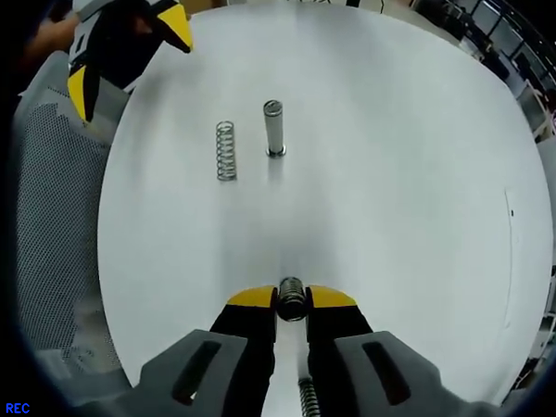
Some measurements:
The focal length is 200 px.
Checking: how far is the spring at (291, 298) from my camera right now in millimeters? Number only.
106
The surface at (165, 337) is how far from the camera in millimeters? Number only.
128
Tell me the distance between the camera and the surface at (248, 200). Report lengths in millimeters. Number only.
152
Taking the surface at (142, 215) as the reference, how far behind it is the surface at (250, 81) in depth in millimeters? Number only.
28
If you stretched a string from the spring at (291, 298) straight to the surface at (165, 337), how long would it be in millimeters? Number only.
130
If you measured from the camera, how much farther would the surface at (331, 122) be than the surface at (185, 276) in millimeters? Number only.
26
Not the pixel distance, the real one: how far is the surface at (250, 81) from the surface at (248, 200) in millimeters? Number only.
135
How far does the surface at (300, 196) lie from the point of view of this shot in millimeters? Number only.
151
